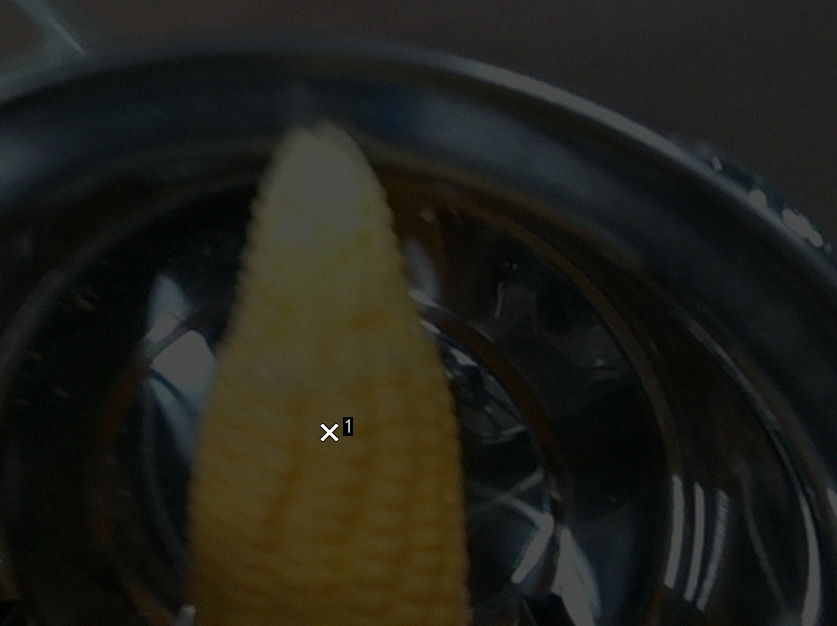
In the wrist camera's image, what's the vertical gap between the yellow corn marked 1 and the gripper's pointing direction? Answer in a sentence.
Relative to where the jaws point in the wrist view, the yellow corn marked 1 is 1.8 inches up.
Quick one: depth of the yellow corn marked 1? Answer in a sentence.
The z-distance from the camera to the yellow corn marked 1 is 4.8 inches.
